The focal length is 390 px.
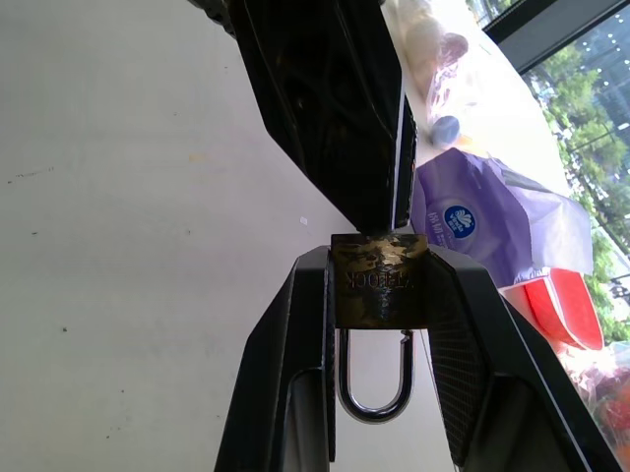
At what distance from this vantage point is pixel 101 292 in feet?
0.492

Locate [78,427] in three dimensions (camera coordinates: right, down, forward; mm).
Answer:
(-77, 64, 127)

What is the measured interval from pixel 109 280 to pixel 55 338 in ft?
0.094

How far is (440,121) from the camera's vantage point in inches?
15.95

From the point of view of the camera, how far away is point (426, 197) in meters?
0.333

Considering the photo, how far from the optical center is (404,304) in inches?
3.68

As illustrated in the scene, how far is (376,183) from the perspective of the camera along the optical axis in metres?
0.089

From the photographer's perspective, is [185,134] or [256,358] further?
[185,134]

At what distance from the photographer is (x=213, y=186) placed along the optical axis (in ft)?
0.678

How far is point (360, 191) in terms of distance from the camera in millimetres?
91

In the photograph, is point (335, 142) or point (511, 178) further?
point (511, 178)

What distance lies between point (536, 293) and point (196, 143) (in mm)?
372

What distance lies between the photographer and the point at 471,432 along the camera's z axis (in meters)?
0.065

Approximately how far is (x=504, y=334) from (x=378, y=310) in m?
0.034

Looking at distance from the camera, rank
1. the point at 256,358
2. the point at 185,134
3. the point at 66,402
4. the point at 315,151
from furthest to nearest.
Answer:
the point at 185,134 → the point at 66,402 → the point at 315,151 → the point at 256,358

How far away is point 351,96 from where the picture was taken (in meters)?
0.080

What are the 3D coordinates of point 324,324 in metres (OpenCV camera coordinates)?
(0.002, 0.015, 0.067)

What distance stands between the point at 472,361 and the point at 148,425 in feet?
0.414

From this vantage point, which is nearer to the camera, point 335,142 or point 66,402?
point 335,142

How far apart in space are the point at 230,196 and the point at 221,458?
17.0cm

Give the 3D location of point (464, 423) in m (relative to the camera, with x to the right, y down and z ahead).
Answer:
(0.027, 0.033, 0.067)

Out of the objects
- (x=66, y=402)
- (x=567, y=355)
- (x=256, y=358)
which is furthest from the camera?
(x=567, y=355)
